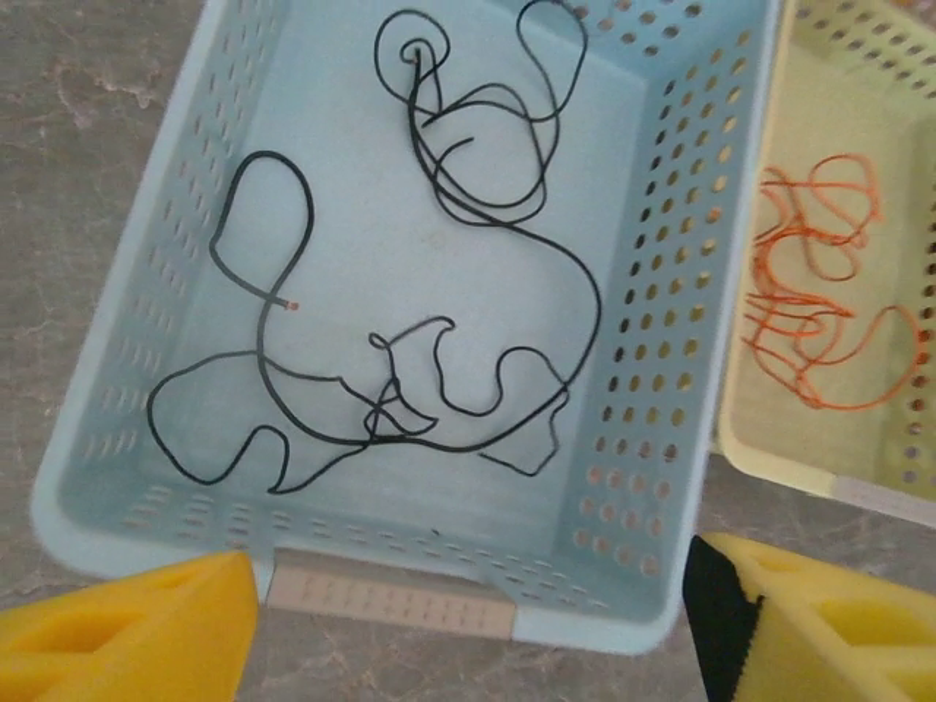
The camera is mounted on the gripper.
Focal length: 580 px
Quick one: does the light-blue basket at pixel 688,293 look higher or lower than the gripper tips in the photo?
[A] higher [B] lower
[A] higher

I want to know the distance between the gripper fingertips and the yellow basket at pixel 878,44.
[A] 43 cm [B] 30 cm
[A] 43 cm

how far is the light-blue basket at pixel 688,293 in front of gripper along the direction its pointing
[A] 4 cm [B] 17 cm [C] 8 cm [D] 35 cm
[B] 17 cm

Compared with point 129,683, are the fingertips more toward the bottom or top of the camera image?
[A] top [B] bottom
[A] top

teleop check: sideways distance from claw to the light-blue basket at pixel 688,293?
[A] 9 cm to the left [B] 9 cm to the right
[B] 9 cm to the right

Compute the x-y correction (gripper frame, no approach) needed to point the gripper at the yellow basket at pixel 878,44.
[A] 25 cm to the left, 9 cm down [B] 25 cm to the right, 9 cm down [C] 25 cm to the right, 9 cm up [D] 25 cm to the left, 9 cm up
[C] 25 cm to the right, 9 cm up

